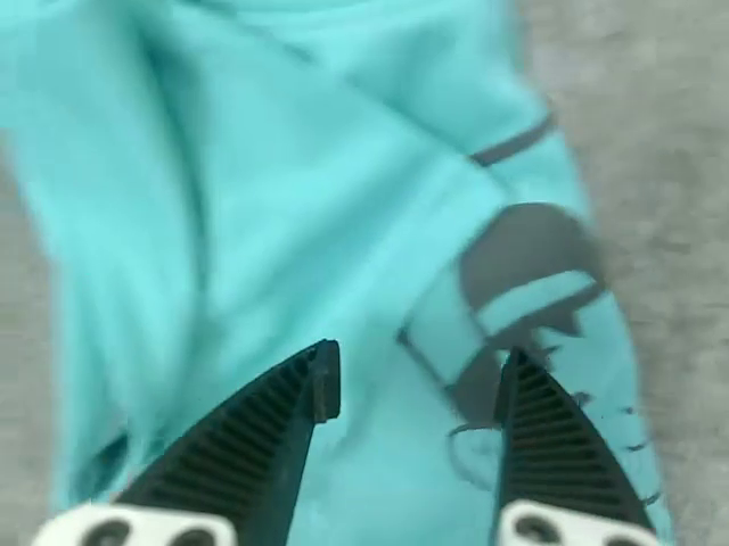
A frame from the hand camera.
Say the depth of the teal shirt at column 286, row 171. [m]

~0.127 m.

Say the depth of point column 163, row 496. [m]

~0.079 m.

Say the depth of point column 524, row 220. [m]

~0.130 m.

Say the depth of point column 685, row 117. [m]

~0.138 m.

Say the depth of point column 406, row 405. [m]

~0.152 m.

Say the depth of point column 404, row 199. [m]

~0.129 m.

